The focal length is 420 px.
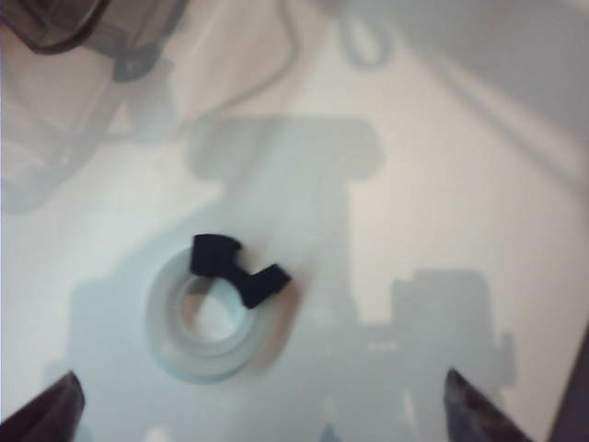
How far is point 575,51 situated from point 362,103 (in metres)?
0.110

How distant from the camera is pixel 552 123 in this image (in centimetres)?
19.5

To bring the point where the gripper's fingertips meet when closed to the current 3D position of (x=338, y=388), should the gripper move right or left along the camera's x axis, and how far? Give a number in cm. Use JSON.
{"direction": "right", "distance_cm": 2.4}

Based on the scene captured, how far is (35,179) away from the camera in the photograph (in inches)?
7.09

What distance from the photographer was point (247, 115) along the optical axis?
0.190m

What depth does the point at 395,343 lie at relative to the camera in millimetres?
171

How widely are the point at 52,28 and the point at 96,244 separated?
3.29 inches

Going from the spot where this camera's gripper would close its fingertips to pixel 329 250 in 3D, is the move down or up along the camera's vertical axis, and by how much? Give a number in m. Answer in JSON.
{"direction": "up", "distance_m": 0.026}

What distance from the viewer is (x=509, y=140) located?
0.192m

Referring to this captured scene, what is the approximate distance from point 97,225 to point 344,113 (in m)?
0.119

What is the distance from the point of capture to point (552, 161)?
19.1 centimetres

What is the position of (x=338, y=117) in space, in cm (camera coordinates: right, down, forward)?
(1.6, -4.8, 19.1)

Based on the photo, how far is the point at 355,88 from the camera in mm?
195

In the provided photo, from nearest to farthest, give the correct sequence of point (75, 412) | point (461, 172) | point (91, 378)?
point (75, 412) → point (91, 378) → point (461, 172)

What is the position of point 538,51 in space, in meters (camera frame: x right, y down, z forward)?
(0.114, -0.083, 0.203)

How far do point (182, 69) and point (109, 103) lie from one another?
36 mm

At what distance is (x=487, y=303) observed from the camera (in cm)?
17.6

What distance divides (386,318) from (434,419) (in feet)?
0.296

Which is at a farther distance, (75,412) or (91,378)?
(91,378)

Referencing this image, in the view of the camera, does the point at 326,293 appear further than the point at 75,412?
Yes

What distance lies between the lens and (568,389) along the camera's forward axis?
0.559ft

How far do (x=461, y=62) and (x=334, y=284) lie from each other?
0.122 meters

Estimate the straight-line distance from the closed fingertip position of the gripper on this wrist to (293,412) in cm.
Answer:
7.9

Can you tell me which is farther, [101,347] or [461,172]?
[461,172]

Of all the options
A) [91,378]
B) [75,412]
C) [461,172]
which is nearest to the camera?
[75,412]

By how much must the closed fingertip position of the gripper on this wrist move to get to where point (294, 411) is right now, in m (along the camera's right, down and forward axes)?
(0.006, 0.036, 0.070)

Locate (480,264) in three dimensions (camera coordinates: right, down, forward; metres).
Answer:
(0.076, 0.018, 0.180)
